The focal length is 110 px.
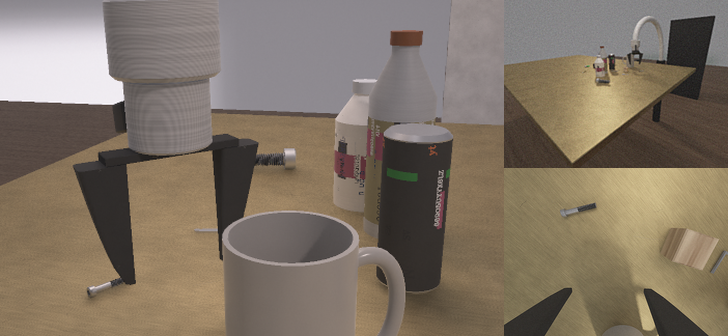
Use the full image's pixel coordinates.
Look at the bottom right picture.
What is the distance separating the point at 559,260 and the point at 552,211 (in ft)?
0.199

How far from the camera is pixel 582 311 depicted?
6.33 inches

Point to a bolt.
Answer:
(577, 209)

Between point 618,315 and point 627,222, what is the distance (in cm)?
13.3

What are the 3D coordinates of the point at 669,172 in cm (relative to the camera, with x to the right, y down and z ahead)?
(5.7, -8.5, 11.8)

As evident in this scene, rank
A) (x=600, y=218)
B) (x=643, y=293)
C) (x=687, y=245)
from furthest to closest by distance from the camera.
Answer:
1. (x=643, y=293)
2. (x=600, y=218)
3. (x=687, y=245)

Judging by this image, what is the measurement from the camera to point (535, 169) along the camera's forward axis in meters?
0.118

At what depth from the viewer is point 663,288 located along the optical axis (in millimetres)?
150

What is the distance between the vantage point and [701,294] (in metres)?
0.152

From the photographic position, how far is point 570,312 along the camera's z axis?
0.529 feet

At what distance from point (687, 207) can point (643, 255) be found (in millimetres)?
74

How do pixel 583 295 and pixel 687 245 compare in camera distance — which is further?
pixel 583 295

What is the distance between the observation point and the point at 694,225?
0.130 m

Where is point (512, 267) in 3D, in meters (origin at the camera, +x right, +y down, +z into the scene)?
(-0.137, 0.021, 0.146)

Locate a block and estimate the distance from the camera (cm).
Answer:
(689, 247), 10.3 cm

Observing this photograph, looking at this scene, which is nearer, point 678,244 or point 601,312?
point 678,244

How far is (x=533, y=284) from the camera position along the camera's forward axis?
5.95 inches

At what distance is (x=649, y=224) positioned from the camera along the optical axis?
0.131 m

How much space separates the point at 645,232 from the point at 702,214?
0.222 ft
